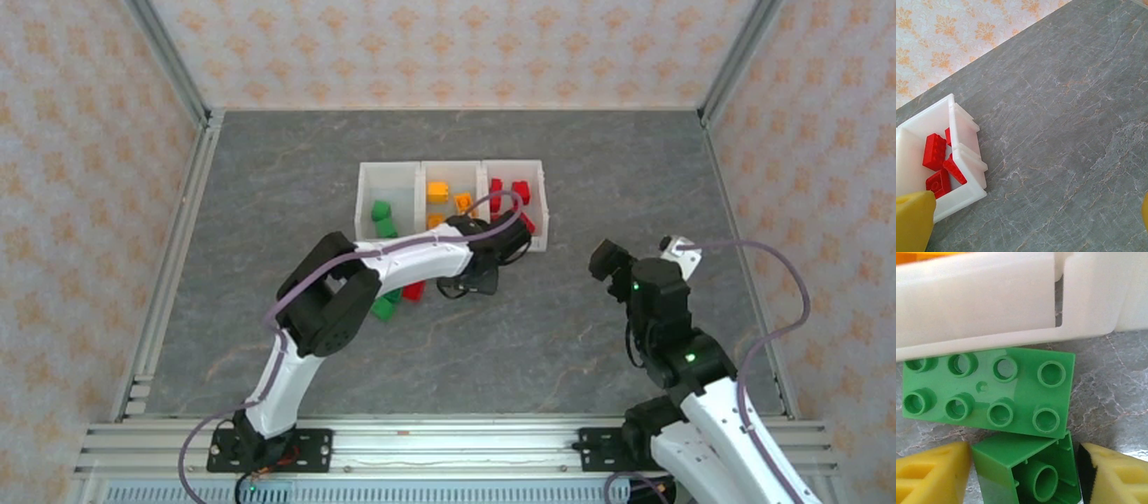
the red bin @ (968, 157) side-to-side offset: Left: 102 mm.
end effector to the red bin @ (968, 157) axial: 176 mm.
